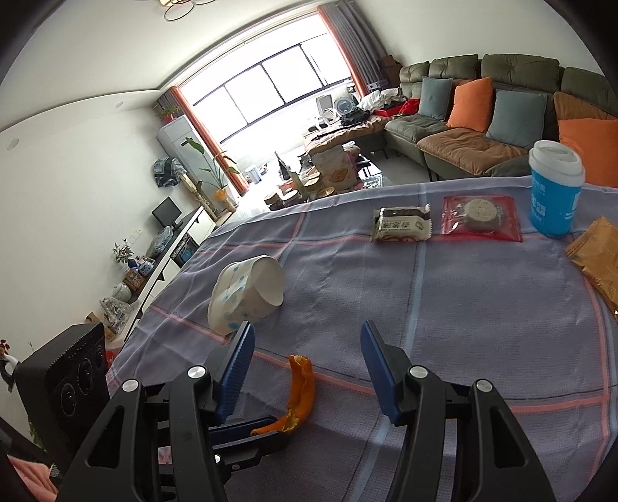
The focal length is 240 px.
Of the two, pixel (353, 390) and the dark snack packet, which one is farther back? dark snack packet
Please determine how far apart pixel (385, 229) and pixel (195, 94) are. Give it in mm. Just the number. 4684
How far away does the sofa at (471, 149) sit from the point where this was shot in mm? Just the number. 855
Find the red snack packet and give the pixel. (481, 216)
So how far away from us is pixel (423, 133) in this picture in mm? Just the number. 1274
